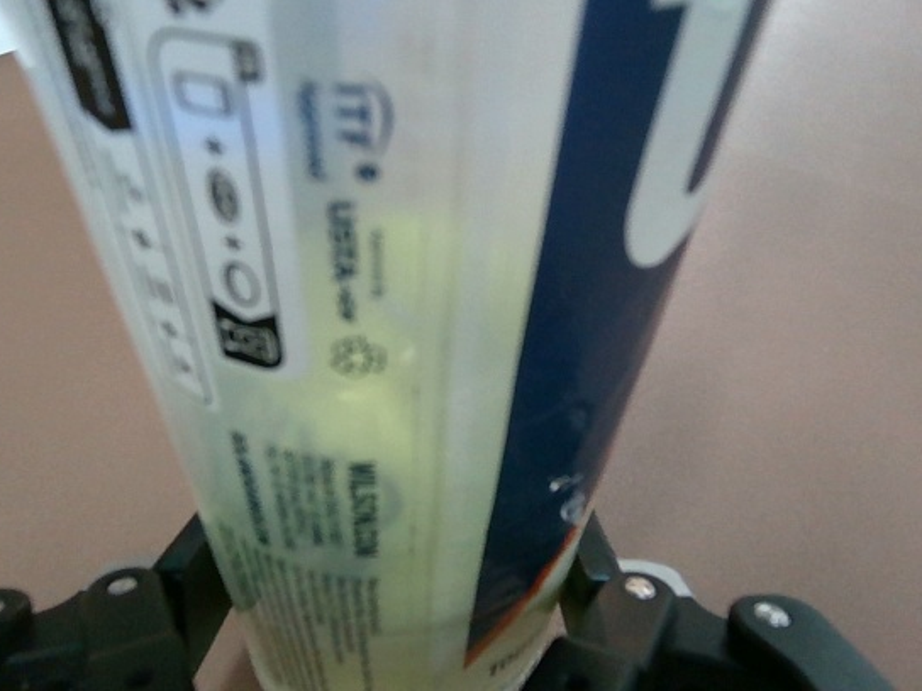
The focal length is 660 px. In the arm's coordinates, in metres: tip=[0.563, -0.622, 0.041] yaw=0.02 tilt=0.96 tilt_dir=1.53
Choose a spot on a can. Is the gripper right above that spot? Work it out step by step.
Can: at (385, 127)
Going straight down, the gripper lands at: (395, 618)
Error right in the image: about -0.003 m
Error up in the image: about -0.034 m, after correcting for the viewing angle (in raw pixels, the point is above the landing spot)
Image right, in the arm's axes = (cos(yaw), sin(yaw)) = (cos(0.02), sin(0.02)) = (1.000, 0.020)
Image up, in the arm's axes = (-sin(yaw), cos(yaw)) = (-0.020, 1.000)
Move = error right * image right + error up * image up = -0.003 * (1.000, 0.020) + (-0.034) * (-0.020, 1.000) = (-0.002, -0.034) m
Target = tip + move = (0.563, -0.622) + (-0.002, -0.034) = (0.561, -0.656) m
Length of the move = sqrt((-0.002)^2 + (-0.034)^2) = 0.034 m
Lined up (within 0.02 m)? 0.034 >= 0.02, so no
